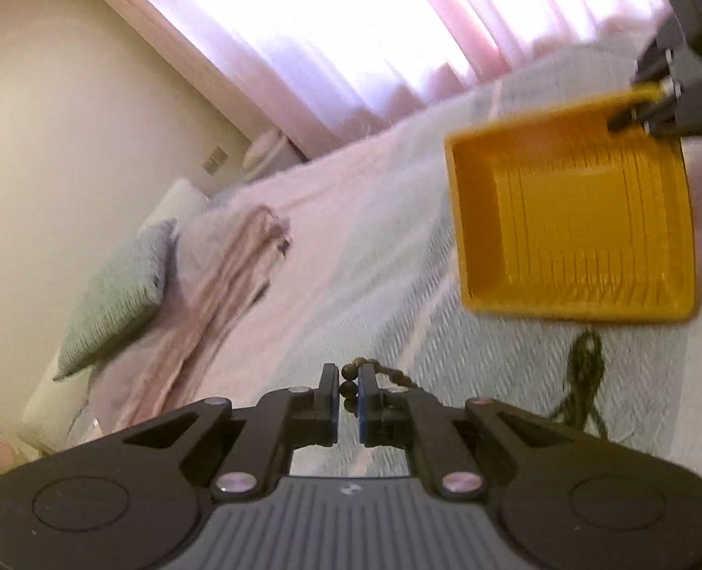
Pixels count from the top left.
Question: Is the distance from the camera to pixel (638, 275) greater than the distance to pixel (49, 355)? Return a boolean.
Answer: False

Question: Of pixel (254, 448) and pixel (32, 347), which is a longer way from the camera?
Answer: Pixel (32, 347).

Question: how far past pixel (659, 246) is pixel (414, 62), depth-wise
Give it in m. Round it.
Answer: 1.0 m.

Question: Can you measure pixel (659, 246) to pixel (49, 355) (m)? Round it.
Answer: 2.1 m.

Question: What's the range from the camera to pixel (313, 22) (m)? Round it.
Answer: 1.3 m.

